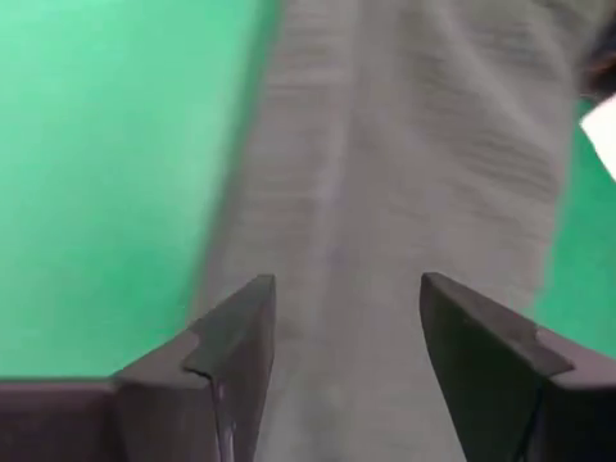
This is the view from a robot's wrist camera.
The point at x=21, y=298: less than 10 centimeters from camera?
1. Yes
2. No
2
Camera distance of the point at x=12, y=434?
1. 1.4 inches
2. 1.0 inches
1
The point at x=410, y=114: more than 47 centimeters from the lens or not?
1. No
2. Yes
1
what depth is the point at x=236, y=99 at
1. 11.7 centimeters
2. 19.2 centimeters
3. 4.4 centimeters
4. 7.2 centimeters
2
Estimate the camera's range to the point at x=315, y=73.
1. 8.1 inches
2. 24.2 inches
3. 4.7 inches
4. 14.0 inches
1
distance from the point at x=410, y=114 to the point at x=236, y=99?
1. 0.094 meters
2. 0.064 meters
1
